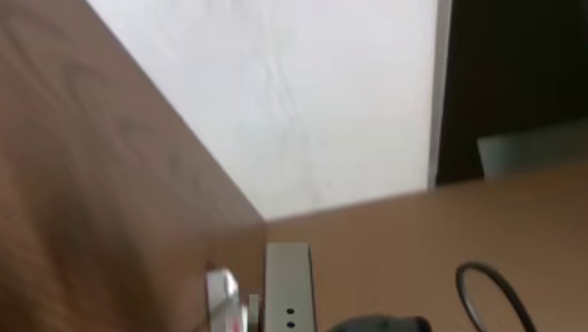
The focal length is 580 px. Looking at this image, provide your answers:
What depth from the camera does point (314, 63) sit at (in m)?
0.752

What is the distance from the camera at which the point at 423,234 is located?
116.3 cm

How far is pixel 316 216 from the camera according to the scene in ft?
4.100

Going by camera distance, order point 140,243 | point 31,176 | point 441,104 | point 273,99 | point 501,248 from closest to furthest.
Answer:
point 31,176 < point 140,243 < point 273,99 < point 441,104 < point 501,248

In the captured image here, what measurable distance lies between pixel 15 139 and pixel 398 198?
89.6 centimetres

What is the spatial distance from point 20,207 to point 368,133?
0.626 metres

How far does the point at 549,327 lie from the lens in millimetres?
1029

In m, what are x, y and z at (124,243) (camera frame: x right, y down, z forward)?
(-0.167, 0.076, 0.573)

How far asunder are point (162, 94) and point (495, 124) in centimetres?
69.3

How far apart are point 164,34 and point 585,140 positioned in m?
0.888

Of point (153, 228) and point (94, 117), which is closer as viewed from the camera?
point (94, 117)

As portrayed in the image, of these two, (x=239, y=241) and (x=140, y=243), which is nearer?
(x=140, y=243)

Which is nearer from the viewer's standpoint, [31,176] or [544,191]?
[31,176]

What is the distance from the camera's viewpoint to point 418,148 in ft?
3.369

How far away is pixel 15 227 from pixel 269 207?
81.7cm

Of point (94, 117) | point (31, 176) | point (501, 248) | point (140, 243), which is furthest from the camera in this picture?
point (501, 248)

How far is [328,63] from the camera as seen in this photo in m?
0.756

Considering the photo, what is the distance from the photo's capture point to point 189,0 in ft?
2.020

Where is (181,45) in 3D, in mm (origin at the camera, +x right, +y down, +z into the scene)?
(-128, -137, 682)

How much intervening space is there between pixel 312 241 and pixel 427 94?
1.583 ft

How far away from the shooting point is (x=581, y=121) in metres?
1.184

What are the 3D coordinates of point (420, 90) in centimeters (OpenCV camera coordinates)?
(18.3, -10.8, 85.0)

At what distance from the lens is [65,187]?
1.583 ft
